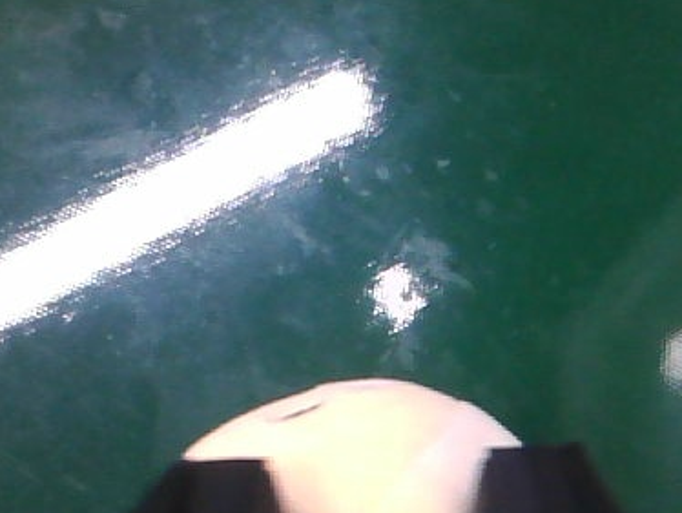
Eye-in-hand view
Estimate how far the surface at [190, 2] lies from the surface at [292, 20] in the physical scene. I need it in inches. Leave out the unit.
1.0

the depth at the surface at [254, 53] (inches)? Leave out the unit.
8.7

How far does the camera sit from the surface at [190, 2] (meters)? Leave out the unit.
0.227

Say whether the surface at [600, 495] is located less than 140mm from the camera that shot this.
Yes

